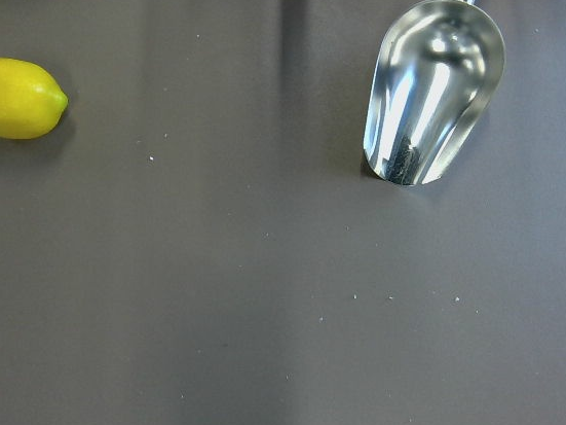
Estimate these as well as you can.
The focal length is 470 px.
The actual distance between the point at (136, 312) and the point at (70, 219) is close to 9.7 centimeters.
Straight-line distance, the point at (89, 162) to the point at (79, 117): 4.2 centimeters.
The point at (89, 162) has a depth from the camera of 41.1 centimeters.
